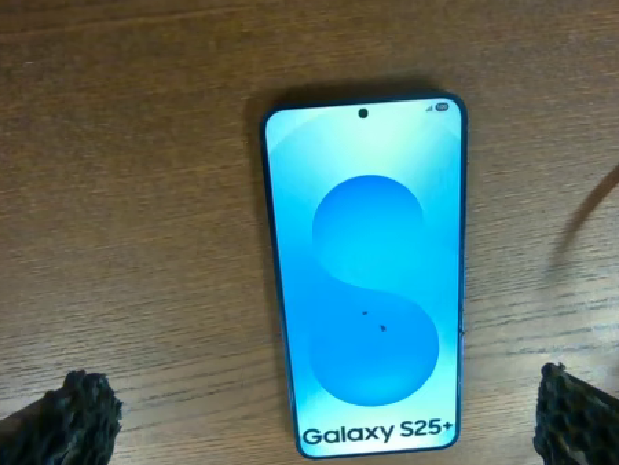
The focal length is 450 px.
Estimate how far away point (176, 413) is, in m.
0.204
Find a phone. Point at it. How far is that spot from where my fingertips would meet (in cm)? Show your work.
Where the fingertips would meet: at (325, 397), depth ≈ 9.5 cm
Phone: at (363, 157), depth ≈ 16.5 cm
Ahead = object depth - fingertip depth = 16.5 - 9.5 = 7.0 cm
Right of the fingertips ≈ 1.4 cm
Down from the fingertips ≈ -6.4 cm
Total distance = √(ahead² + right² + down²) = √(7.0² + 1.4² + (-6.4)²) = 9.6 cm
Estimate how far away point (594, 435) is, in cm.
7.6
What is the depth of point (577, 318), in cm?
20.0
